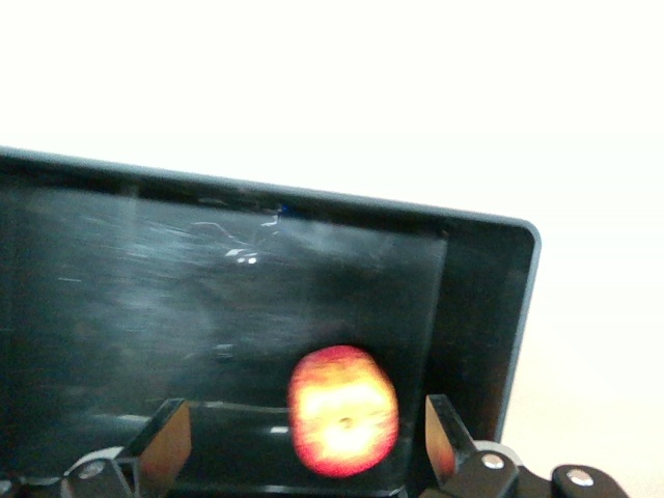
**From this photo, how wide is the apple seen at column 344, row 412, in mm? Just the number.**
67

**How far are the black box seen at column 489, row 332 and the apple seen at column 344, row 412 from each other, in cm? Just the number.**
9.5

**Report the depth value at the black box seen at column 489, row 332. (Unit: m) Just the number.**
0.228

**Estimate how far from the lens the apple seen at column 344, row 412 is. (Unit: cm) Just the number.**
23.5

